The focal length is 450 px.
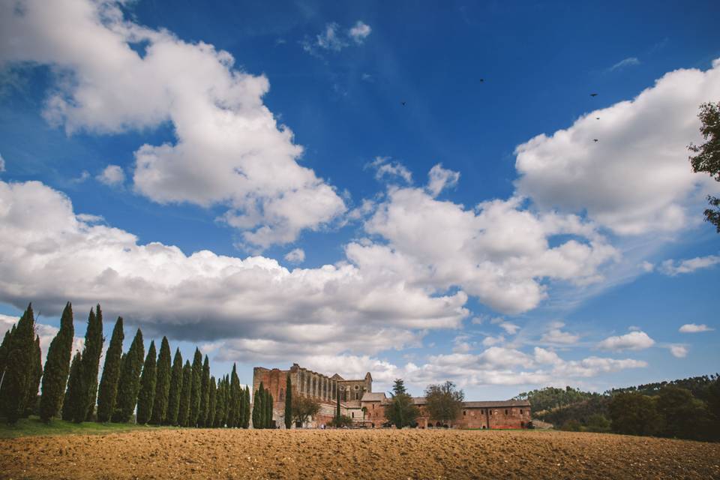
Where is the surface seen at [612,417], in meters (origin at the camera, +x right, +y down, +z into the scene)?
(28.90, 20.31, 51.41)

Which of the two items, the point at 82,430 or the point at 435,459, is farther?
the point at 82,430

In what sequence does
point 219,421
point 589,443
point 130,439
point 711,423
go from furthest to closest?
point 219,421, point 711,423, point 589,443, point 130,439

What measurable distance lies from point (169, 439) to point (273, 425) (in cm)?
4569

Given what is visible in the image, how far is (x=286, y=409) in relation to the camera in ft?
200

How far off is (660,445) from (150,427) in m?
36.8

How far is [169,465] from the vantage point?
19109 millimetres

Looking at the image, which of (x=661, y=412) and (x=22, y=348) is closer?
(x=22, y=348)

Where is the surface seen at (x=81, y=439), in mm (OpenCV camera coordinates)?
(-13818, 9913, 22266)

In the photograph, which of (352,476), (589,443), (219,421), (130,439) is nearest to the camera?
(352,476)

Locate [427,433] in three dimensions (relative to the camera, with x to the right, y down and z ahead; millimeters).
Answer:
(4732, 13515, 31297)

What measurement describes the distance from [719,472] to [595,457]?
5217mm

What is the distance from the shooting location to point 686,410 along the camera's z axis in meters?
44.6

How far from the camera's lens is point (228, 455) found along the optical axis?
69.2ft

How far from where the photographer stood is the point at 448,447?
24.9 meters

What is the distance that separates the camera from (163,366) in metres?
41.4

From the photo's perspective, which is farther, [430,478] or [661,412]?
[661,412]

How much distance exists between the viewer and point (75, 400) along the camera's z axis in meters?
31.4

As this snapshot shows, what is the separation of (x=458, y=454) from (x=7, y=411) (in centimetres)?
2580

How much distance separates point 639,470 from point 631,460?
220 centimetres

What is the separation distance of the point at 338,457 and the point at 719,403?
38.9 metres

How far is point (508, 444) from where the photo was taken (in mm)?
26531

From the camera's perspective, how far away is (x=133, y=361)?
38344 mm
